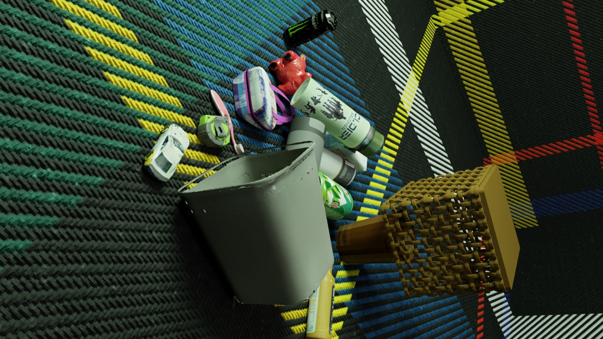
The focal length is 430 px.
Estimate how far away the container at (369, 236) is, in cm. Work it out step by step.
Opposite edges: (336, 240), (389, 240)
Actual size across the line of sight ≈ 13.3 cm
Size in the image = 389 - 336 = 53 px
Distance = focal length × actual size / size in the image = 430 × 13.3 / 53 = 107.9 cm
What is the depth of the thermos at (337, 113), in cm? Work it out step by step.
Opposite edges: (297, 88), (379, 150)
Actual size across the line of sight ≈ 23.4 cm
Size in the image = √((379 - 297)² + (150 - 88)²) = 103 px
Distance = focal length × actual size / size in the image = 430 × 23.4 / 103 = 97.7 cm
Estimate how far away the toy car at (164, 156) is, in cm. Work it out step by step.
Opposite edges: (183, 129), (152, 175)
Actual size across the line of sight ≈ 8.9 cm
Size in the image = √((183 - 152)² + (175 - 129)²) = 55 px
Distance = focal length × actual size / size in the image = 430 × 8.9 / 55 = 69.6 cm
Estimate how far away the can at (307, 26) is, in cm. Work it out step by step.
Opposite edges: (283, 40), (336, 16)
Actual size across the line of sight ≈ 14.4 cm
Size in the image = √((336 - 283)² + (40 - 16)²) = 58 px
Distance = focal length × actual size / size in the image = 430 × 14.4 / 58 = 106.8 cm
